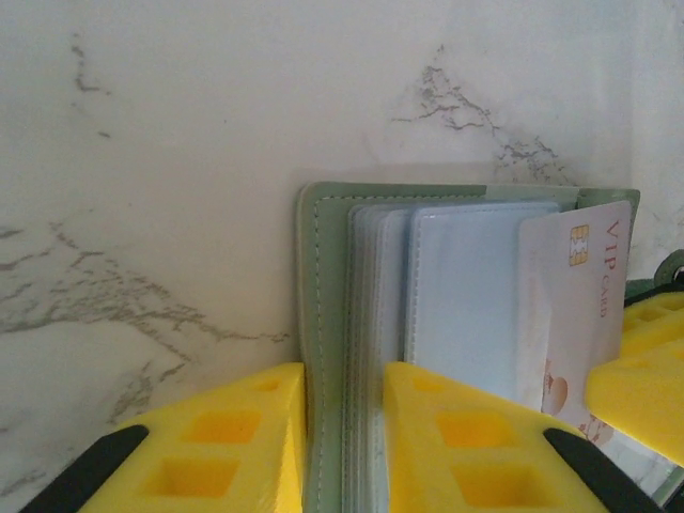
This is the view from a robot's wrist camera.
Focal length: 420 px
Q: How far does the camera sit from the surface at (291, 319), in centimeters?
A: 9 centimeters
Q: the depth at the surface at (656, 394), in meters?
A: 0.12 meters
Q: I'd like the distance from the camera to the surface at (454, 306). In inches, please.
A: 4 inches
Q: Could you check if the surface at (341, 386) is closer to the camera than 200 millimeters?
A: yes
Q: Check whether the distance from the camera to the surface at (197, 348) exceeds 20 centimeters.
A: no
